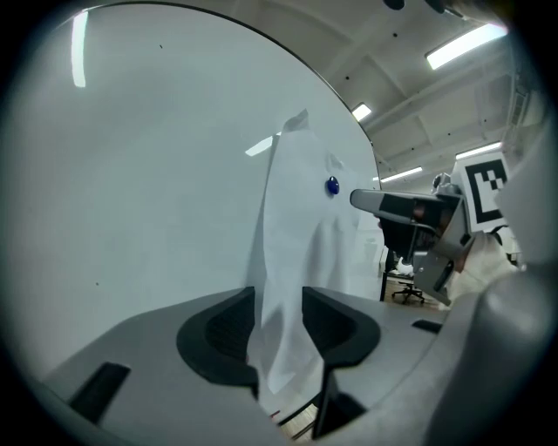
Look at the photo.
[INFO] point (393,222) observed depth: 13 cm
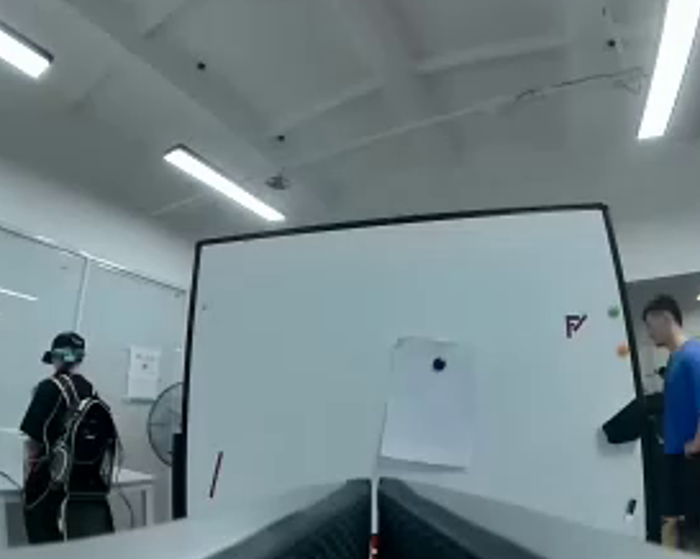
[INFO] point (132,280) observed depth: 371 cm
